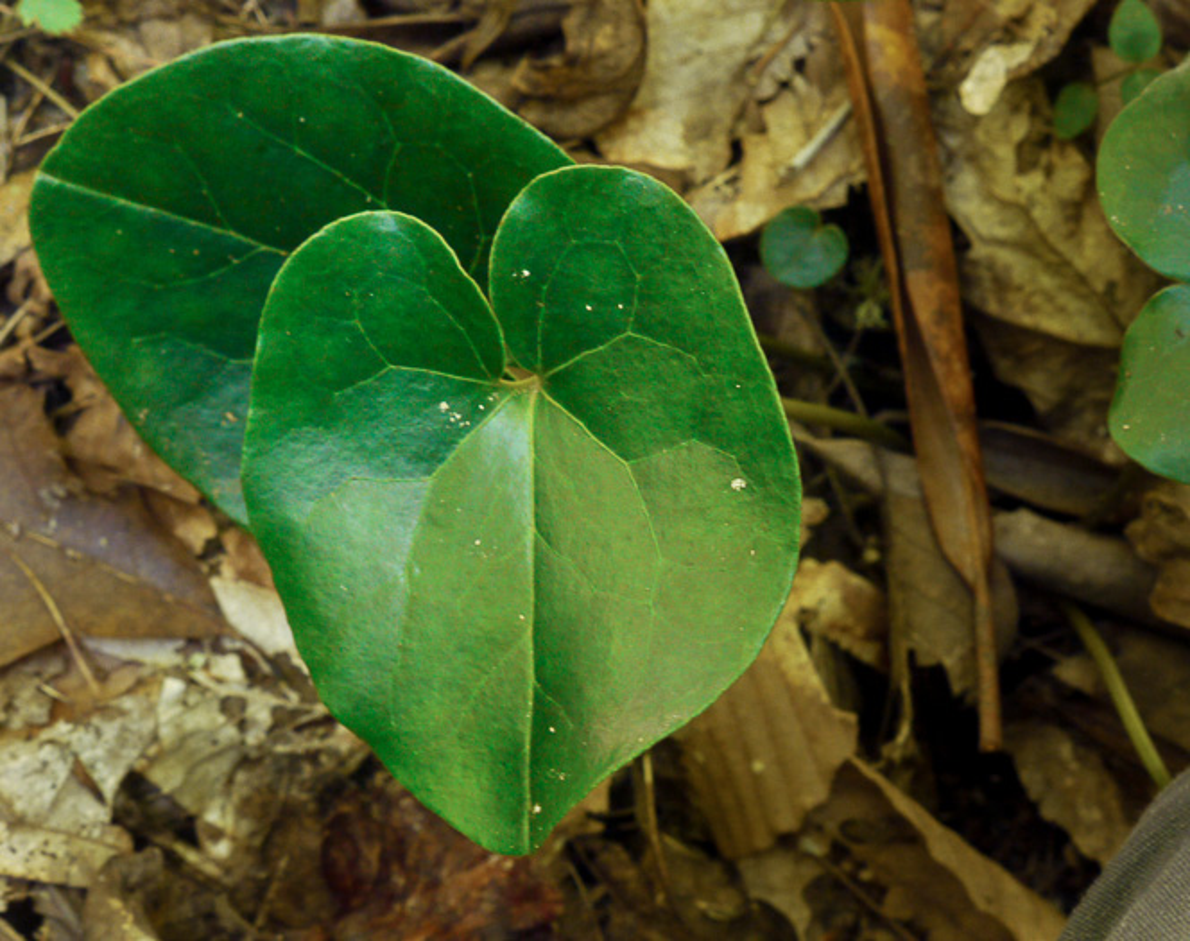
how far away is the dry brown leaf at 767,744 from the camera in this shot
18.1 cm
Kindly provide the distance between the thin stick at 1119,694 and the dried twig at 60,622.
15.8 cm
From this vantage point, how far off is the dried twig at 60,622?
18.0 cm
Not the pixel distance, the real one: how far is the decaying leaf at 1038,258 from the dry brown leaf at 767,744?
8.5 cm
